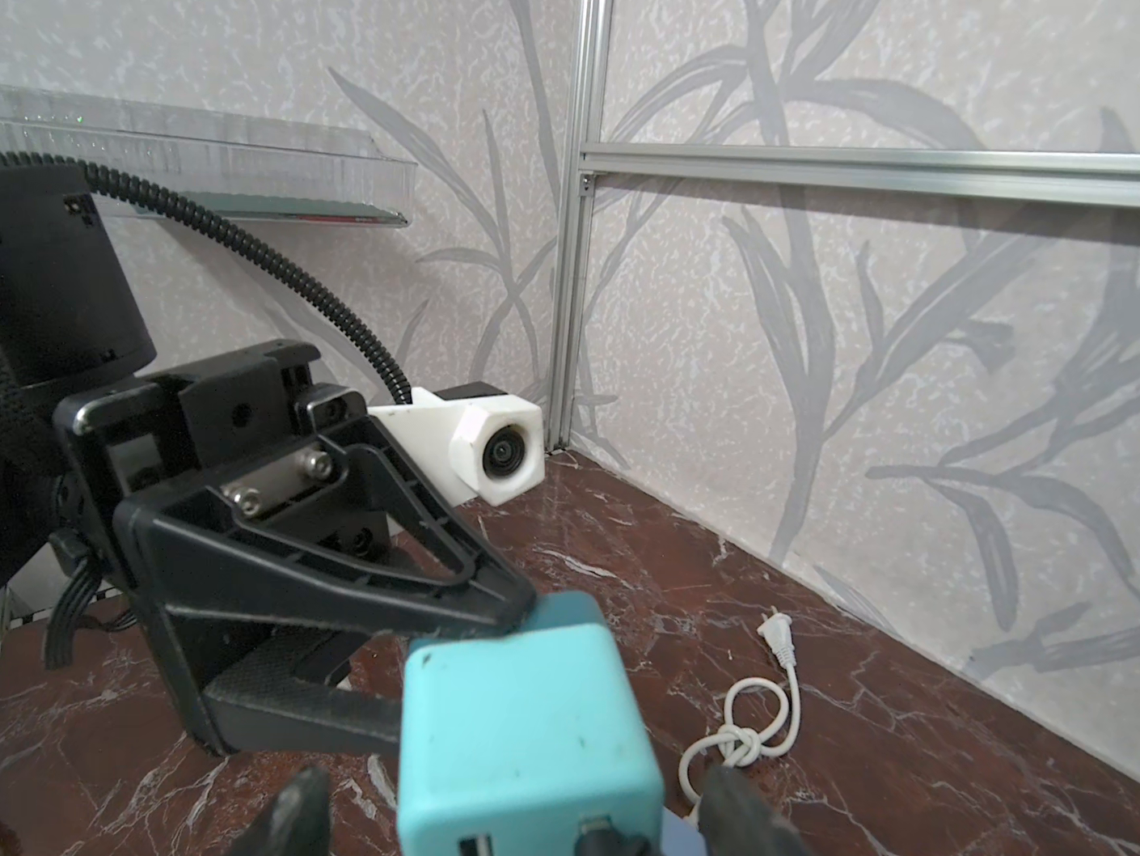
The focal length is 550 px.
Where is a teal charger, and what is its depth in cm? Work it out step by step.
Position in the image: (525, 752)
Edges: (398, 801), (641, 717)
Span in the image = sqrt((641 - 398)^2 + (801 - 717)^2) = 257 px
Actual span ≈ 3.9 cm
Depth = focal length * actual span / span in the image = 550 * 3.9 / 257 = 8.3 cm
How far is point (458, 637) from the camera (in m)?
0.106
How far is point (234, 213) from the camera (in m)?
0.468
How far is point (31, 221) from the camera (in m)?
0.145
